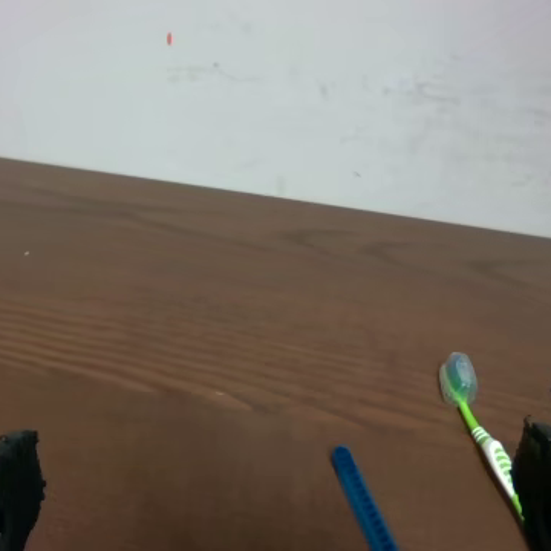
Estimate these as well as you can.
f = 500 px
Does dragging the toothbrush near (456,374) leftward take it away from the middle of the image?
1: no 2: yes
1: no

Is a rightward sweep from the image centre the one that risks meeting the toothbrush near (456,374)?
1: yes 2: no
1: yes

